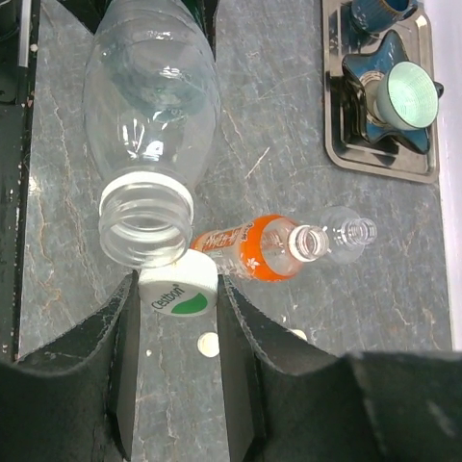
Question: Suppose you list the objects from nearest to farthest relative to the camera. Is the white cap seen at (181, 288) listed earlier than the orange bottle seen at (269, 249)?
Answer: yes

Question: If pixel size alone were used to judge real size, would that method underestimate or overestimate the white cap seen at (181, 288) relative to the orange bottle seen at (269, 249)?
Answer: overestimate

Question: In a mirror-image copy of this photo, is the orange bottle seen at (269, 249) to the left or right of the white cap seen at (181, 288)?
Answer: left

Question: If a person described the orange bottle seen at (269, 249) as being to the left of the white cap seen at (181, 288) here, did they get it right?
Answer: no

